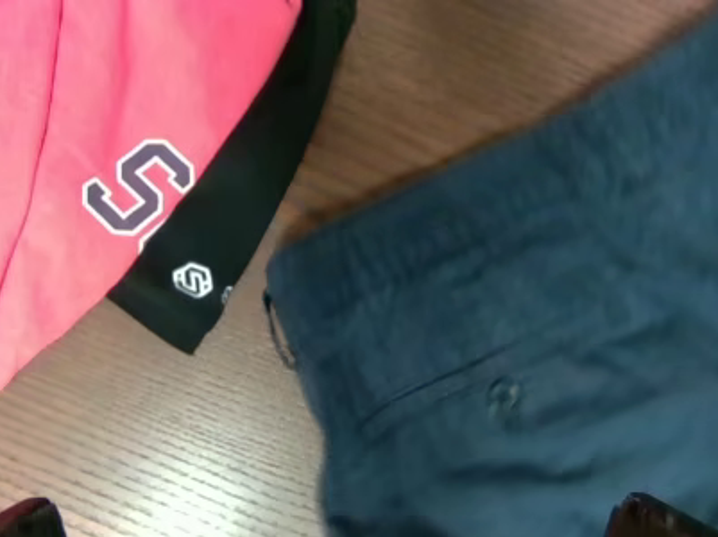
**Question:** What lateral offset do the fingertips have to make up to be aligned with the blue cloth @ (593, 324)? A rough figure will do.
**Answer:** Right by 13 cm

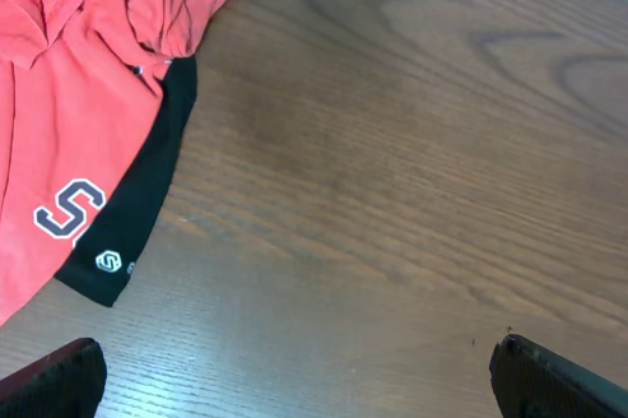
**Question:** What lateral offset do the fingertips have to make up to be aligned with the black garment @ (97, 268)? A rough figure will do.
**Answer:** Left by 16 cm

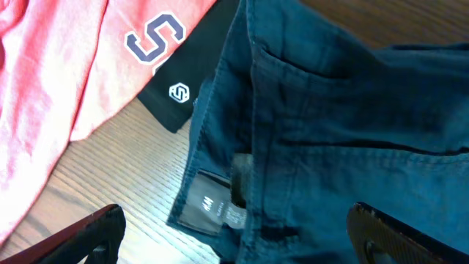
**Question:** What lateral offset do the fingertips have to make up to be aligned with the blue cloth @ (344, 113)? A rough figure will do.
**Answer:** Right by 9 cm

